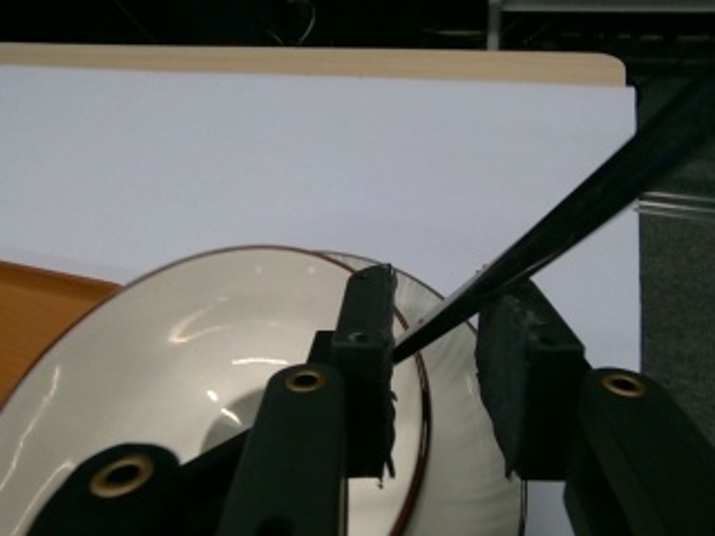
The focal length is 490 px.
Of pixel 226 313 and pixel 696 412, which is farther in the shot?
pixel 696 412

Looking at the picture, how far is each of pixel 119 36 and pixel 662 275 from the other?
1495 mm

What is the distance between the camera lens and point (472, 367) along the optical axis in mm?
174

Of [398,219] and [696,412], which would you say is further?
[696,412]

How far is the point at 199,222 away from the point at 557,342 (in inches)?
10.07

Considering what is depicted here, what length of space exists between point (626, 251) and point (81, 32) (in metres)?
1.458

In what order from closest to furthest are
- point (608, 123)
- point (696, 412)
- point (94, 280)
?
point (94, 280), point (608, 123), point (696, 412)

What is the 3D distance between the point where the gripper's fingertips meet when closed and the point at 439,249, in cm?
14.0

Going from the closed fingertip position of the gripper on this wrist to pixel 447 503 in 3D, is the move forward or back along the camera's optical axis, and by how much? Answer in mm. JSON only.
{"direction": "forward", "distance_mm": 45}

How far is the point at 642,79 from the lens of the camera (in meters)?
1.504

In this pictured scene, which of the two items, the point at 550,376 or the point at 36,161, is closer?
the point at 550,376

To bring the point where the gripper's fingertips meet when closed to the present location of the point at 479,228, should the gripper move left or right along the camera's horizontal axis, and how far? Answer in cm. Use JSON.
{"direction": "right", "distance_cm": 4.8}

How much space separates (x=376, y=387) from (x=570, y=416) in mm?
30

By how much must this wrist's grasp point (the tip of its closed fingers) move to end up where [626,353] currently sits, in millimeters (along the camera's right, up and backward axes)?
(95, -29, -82)

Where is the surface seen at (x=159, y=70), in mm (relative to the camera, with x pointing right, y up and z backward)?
(-180, 181, -455)

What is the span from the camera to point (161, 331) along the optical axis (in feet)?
0.525

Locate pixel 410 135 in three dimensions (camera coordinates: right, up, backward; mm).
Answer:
(35, 88, -321)

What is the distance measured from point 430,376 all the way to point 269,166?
198mm

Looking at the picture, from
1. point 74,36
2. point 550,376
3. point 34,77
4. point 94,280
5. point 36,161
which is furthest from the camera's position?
point 74,36

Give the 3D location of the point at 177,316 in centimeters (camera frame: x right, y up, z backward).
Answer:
(-5.8, -1.6, -16.1)

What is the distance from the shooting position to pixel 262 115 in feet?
1.212

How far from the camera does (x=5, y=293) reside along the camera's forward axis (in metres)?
0.274

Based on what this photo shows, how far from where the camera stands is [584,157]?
0.278 m

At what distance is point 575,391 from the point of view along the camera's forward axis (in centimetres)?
7.2

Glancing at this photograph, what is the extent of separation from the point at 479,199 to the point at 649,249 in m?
1.027

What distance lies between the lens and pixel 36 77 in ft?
1.606

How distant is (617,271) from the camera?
221mm
